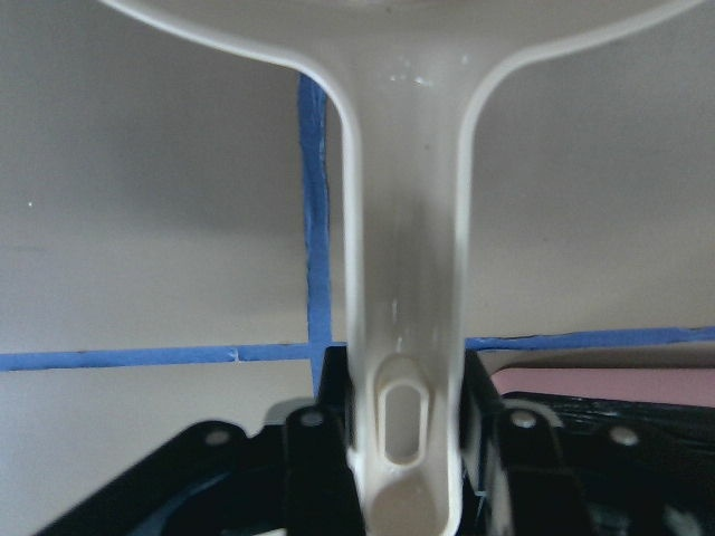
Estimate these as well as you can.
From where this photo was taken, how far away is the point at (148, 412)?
~0.242 metres.
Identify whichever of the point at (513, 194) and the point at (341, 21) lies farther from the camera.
The point at (513, 194).
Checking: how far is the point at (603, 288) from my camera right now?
~0.226 metres.
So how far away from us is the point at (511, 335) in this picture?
~0.235 metres.
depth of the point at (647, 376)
~0.244 metres.
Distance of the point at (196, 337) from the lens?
~0.225 metres.
